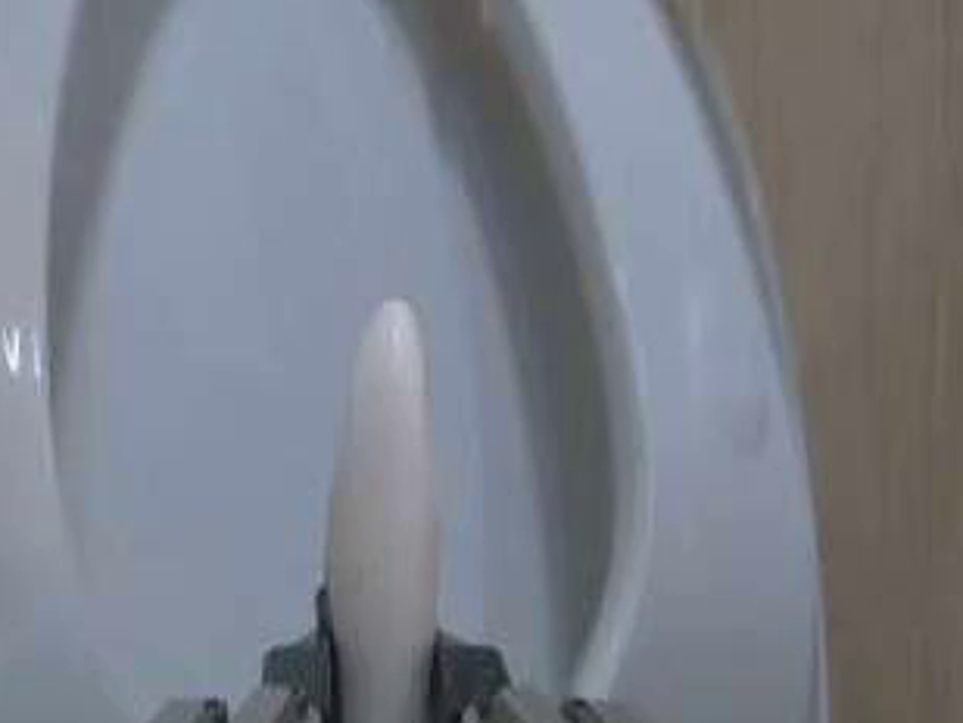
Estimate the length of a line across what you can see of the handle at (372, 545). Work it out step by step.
Physical size ≈ 2.1 cm
Opposite edges: (325, 545), (437, 545)
Size in pixels = 437 - 325 = 112 px
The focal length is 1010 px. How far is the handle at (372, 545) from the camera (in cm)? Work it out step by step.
Distance from the camera = focal length · physical size / size in pixels = 1010 · 2.1 / 112 = 18.9 cm
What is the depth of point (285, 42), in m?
0.378
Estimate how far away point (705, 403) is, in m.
0.362
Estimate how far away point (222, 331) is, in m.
0.344
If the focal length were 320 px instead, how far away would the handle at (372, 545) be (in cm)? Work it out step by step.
Distance from the camera = focal length · physical size / size in pixels = 320 · 2.1 / 112 = 6.0 cm
